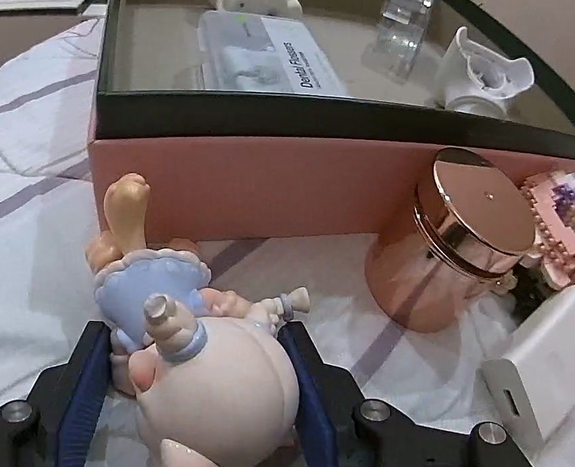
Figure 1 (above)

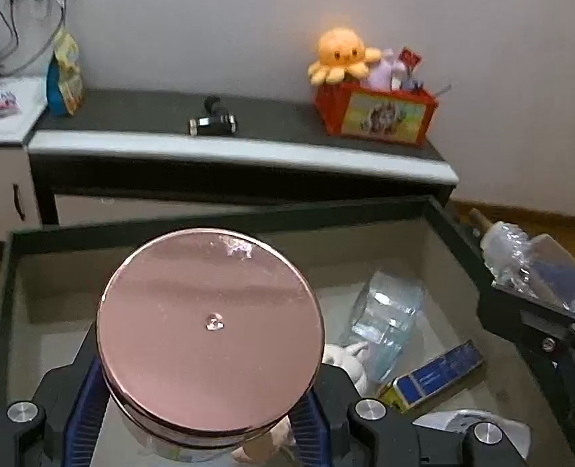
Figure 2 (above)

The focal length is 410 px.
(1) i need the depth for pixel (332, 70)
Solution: That's 107.4 cm.
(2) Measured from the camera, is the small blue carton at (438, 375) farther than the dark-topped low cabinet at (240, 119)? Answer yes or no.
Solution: no
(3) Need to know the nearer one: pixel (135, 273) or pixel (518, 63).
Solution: That would be pixel (135, 273).
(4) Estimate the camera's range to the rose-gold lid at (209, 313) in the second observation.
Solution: Somewhere near 8.5 cm.
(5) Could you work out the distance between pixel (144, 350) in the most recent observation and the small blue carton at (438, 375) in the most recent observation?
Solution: I get 20.0 cm.
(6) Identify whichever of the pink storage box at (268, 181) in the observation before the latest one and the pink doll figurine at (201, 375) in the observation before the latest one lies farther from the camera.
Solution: Looks like the pink storage box.
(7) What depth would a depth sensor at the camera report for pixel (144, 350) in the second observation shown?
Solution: About 7.8 cm from the camera.
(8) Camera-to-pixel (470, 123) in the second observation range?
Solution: Roughly 147.1 cm from the viewpoint.
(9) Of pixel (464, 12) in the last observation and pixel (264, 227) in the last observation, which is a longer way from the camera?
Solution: That would be pixel (464, 12) in the last observation.
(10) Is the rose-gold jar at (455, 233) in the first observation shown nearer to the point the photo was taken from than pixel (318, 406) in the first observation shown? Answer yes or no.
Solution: no
